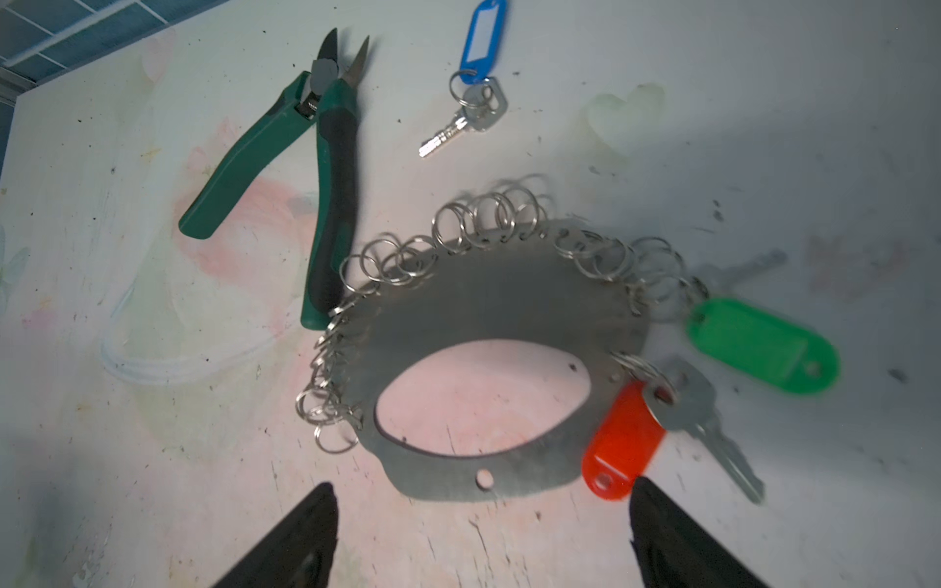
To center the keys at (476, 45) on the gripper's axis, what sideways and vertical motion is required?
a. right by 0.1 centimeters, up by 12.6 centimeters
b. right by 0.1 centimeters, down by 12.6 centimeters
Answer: a
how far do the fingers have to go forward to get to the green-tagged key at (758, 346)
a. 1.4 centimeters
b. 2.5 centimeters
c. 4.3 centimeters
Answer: c
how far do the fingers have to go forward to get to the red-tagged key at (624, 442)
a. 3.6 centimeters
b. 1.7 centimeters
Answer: a
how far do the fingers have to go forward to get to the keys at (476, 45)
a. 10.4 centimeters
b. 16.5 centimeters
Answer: b
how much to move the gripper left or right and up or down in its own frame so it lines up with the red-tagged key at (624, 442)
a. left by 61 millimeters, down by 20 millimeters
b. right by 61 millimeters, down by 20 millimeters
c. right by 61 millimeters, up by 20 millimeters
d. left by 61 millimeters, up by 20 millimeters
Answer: b
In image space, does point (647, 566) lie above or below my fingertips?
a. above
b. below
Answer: b
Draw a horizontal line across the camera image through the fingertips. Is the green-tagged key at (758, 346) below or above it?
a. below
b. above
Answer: b
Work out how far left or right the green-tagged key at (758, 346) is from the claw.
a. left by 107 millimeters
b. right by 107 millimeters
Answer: b
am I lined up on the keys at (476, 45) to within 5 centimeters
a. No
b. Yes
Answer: a
